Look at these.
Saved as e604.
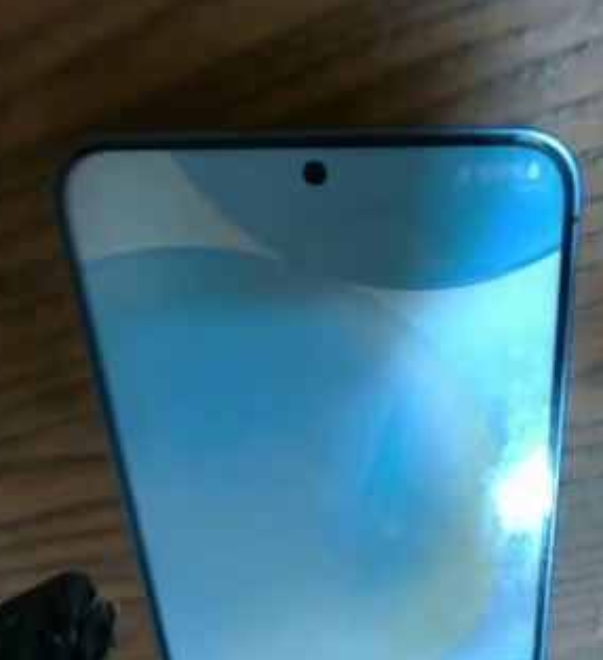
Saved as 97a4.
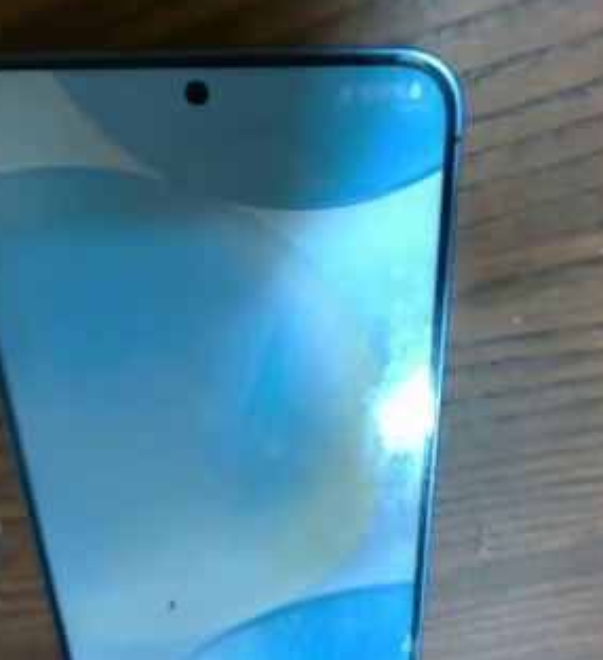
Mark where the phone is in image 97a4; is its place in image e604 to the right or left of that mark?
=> Right.
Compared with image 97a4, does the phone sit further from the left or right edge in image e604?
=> Left.
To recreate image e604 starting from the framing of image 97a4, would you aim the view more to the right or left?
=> Left.
